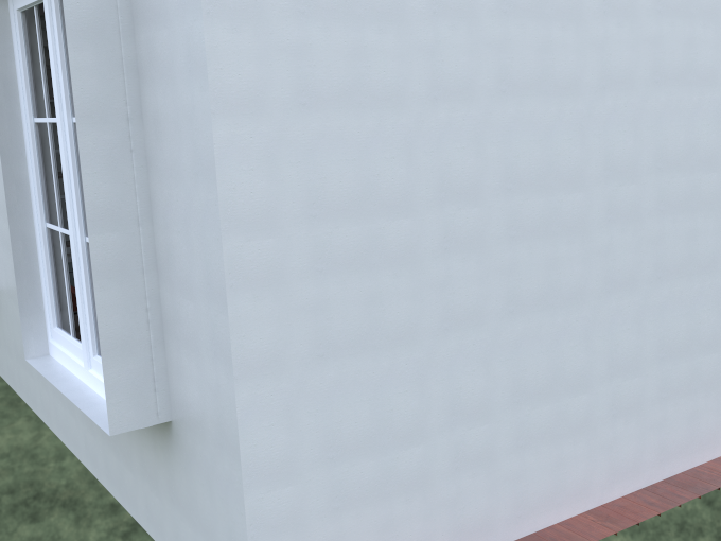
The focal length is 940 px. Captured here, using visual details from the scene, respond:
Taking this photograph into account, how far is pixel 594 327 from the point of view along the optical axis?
4297mm

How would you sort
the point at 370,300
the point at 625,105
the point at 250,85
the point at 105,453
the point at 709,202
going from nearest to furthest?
1. the point at 250,85
2. the point at 370,300
3. the point at 625,105
4. the point at 709,202
5. the point at 105,453

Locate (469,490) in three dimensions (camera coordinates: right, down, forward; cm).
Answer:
(46, 94, 402)

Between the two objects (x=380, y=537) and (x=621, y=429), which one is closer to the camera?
(x=380, y=537)

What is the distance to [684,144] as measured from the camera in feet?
14.7

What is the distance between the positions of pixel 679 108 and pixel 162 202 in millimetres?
2459

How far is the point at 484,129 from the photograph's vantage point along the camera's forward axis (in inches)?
150

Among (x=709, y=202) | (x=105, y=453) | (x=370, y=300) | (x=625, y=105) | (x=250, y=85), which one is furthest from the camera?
(x=105, y=453)

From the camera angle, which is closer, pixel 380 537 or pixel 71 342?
pixel 380 537

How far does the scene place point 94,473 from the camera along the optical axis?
5307 mm

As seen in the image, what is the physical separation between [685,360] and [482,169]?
1.65m

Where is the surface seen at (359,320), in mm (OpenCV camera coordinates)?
(-1, 193, 3616)

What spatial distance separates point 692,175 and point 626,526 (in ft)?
5.59

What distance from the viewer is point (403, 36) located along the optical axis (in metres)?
3.55

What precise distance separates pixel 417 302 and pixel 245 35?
1.24 meters

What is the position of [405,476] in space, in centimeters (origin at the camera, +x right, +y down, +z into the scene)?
(18, 83, 383)

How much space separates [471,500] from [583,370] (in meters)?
0.80

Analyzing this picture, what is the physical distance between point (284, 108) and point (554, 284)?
152 centimetres

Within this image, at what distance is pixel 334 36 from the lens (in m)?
3.40

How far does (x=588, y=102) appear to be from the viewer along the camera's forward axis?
13.5 feet

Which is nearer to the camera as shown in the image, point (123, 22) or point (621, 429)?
point (123, 22)

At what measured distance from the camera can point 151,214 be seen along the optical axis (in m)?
3.86

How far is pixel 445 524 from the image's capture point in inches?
157
